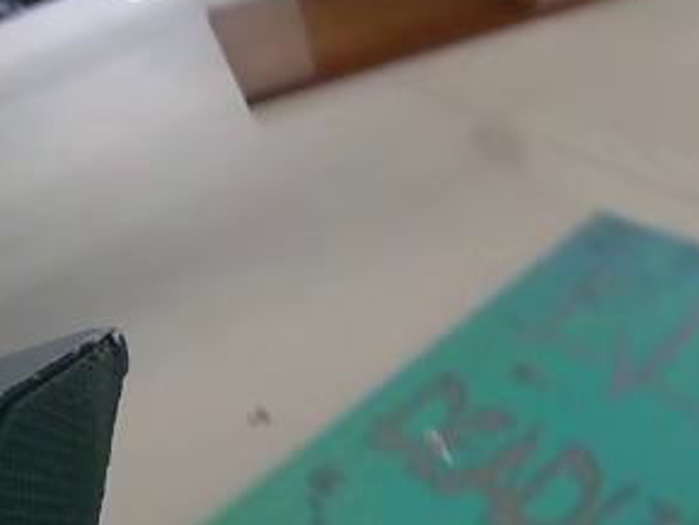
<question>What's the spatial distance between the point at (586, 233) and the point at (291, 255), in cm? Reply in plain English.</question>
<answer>Around 13.7 cm, point to point.</answer>
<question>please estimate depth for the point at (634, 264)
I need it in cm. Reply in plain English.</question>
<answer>Roughly 32.4 cm.</answer>
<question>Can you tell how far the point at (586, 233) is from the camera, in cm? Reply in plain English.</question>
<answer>It's 34.4 cm away.</answer>
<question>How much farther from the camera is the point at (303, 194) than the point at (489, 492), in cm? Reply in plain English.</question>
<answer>By about 19.9 cm.</answer>
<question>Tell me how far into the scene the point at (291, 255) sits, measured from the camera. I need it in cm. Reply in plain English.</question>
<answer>Depth: 42.3 cm.</answer>
